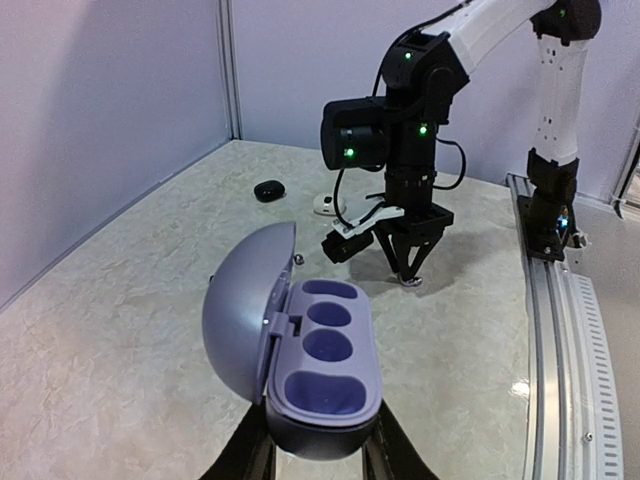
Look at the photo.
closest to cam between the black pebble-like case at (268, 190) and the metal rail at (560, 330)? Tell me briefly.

Going with the metal rail.

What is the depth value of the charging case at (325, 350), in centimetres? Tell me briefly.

Roughly 9.1 centimetres.

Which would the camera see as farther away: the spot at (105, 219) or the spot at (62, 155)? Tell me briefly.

The spot at (105, 219), I'd say.

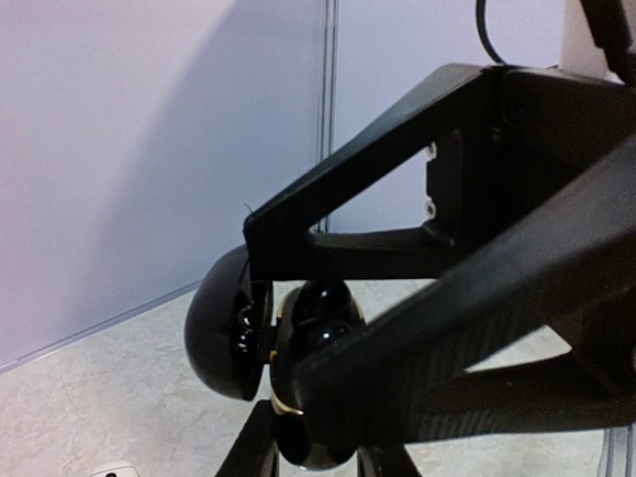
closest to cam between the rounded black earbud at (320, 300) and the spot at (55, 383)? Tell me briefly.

Going with the rounded black earbud at (320, 300).

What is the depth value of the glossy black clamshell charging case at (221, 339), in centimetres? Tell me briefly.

Roughly 6.9 centimetres.

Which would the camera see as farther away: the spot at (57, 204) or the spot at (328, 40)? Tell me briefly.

The spot at (328, 40), I'd say.

